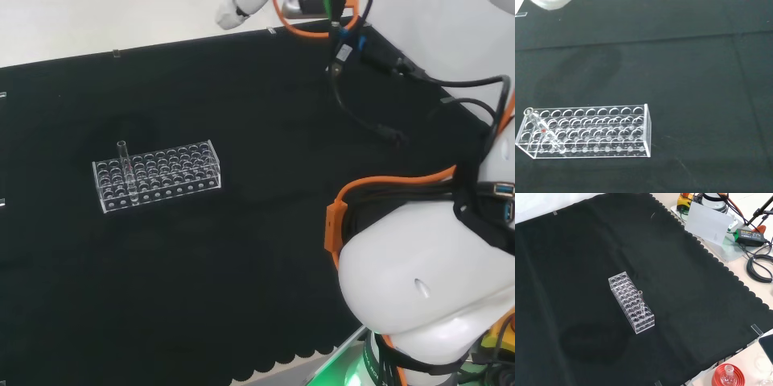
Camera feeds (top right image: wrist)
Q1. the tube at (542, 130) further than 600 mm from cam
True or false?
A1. false

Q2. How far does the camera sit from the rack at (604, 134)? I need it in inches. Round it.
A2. 21 in

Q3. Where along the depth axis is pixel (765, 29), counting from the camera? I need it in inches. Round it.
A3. 27 in

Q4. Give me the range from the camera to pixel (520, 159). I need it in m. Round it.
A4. 0.53 m

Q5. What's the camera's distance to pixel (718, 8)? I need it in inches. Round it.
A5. 30 in

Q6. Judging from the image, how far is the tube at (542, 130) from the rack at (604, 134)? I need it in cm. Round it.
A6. 13 cm

